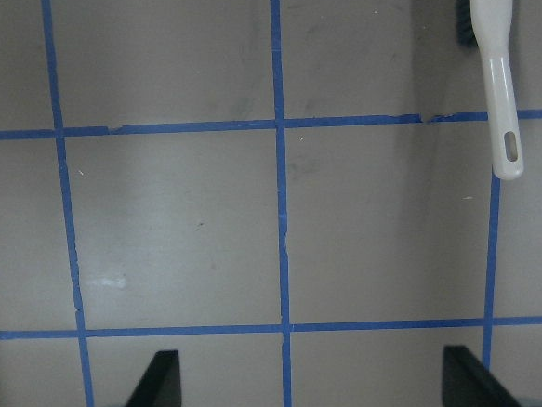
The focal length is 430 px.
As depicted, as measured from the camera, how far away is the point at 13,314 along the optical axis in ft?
1.706

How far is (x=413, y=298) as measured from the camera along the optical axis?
1.649ft

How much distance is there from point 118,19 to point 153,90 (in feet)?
0.266

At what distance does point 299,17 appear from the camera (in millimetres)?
454

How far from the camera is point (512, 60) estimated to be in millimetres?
455

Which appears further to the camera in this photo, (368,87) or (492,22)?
(368,87)

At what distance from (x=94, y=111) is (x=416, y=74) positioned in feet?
1.158

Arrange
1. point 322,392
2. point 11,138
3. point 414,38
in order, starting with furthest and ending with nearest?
point 322,392, point 11,138, point 414,38

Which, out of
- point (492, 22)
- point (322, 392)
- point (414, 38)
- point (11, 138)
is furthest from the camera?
point (322, 392)

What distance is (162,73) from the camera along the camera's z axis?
468 mm

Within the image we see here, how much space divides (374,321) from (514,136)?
25.4 cm

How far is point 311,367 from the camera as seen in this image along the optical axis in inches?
20.49

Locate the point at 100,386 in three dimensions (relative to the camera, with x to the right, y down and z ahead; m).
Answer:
(-0.209, 0.225, 0.533)

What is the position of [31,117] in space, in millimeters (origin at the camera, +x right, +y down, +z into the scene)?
(-265, -95, 480)

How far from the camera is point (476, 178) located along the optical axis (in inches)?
18.79

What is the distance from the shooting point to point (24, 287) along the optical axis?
513mm

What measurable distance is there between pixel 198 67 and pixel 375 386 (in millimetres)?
426

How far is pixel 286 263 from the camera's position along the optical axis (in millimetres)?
500

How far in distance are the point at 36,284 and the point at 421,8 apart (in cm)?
53.2

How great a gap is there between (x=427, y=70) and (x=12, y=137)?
0.461 m

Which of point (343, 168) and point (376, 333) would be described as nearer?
point (343, 168)

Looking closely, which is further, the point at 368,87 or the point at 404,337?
the point at 404,337

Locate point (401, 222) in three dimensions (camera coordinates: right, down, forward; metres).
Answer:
(0.148, 0.022, 0.488)
